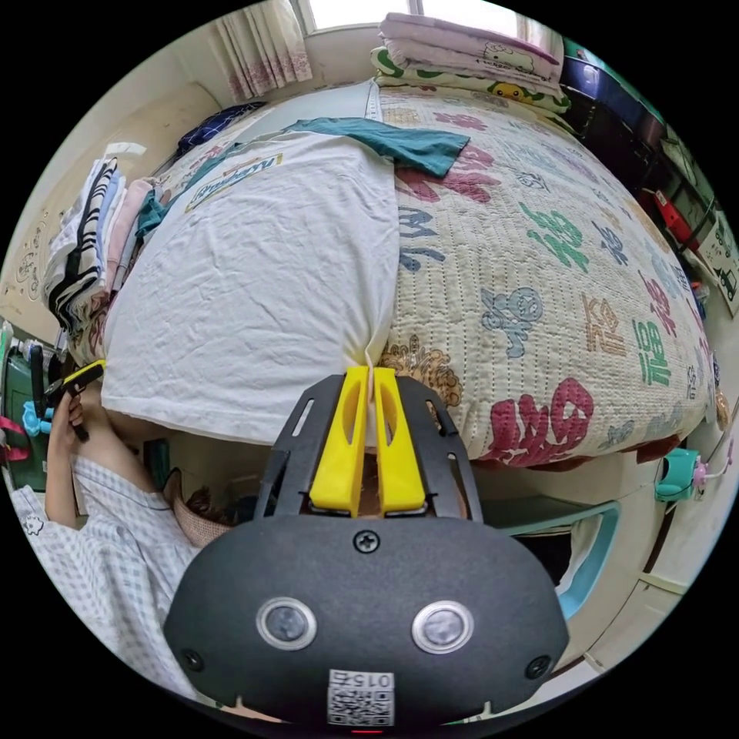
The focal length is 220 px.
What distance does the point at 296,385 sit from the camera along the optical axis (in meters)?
0.20

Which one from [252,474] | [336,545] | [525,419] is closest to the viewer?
[336,545]

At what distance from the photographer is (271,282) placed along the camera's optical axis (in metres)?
0.22

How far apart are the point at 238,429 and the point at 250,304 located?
137mm

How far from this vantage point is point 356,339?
0.20m

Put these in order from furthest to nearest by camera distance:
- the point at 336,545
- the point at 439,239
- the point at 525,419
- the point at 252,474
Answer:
the point at 252,474 > the point at 439,239 > the point at 525,419 > the point at 336,545

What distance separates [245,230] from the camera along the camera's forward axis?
0.25m

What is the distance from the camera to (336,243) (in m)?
0.22

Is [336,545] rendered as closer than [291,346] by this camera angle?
Yes

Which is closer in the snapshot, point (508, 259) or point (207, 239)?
point (508, 259)

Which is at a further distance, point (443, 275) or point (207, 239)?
point (207, 239)

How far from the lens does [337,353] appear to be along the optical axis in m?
0.20

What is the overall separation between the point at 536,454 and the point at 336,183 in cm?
45.7

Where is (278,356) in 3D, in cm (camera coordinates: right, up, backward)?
(-8.8, 1.9, -20.3)

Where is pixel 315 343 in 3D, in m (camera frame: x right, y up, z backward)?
(-0.049, 0.030, -0.201)

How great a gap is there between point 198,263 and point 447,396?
1.284 feet

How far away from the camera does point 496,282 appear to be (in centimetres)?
21.0

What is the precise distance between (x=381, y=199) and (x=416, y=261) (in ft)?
0.40

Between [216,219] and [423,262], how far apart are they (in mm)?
364

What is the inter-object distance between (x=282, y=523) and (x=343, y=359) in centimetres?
16.0

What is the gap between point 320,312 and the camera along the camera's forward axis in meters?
0.20

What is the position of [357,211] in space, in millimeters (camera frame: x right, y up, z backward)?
(-13, 209, -233)

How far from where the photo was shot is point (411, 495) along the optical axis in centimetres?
6.1
